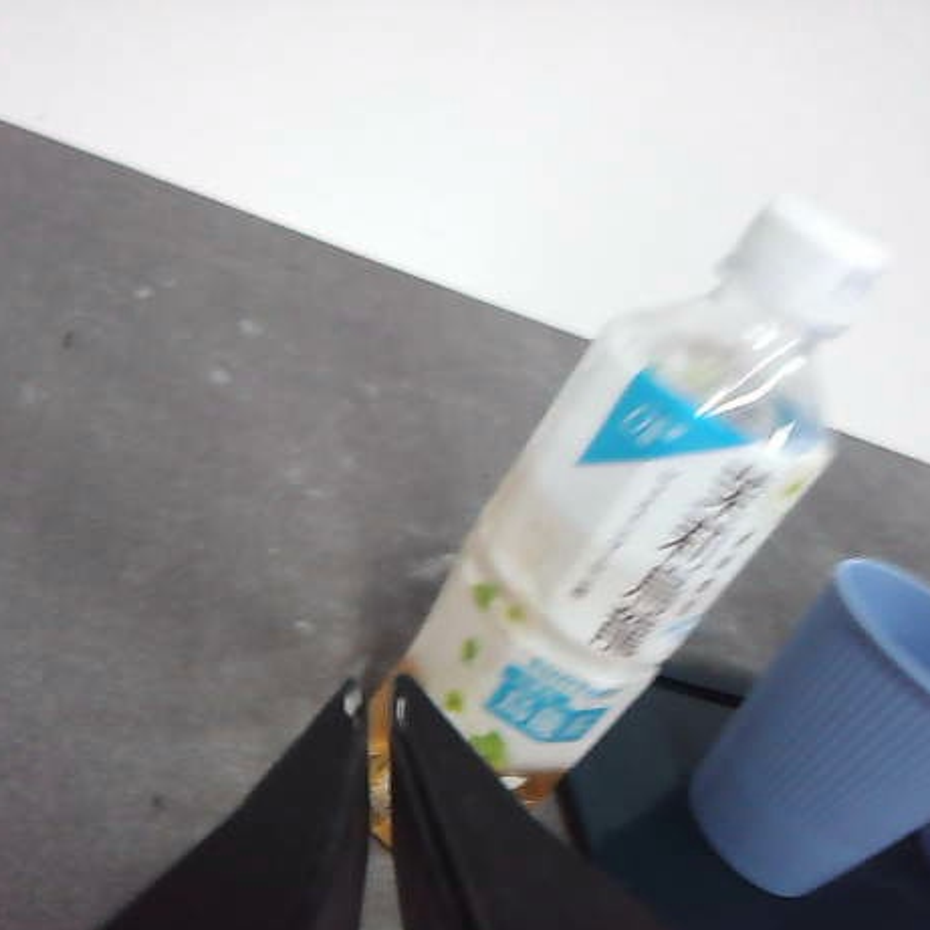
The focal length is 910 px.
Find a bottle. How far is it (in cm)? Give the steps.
Position in the image: (668, 458)
Edge pixels: (552, 402), (747, 560)
Apparent size = √((747 - 552)² + (560 - 402)²) = 251 px
Real size ≈ 6.1 cm
Distance from the camera = focal length × real size / apparent size = 910 × 6.1 / 251 = 22.1 cm
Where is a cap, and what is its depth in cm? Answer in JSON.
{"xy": [811, 267], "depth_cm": 19.5}
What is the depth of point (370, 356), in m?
0.580
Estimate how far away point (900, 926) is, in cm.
35.6
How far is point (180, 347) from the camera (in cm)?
48.8
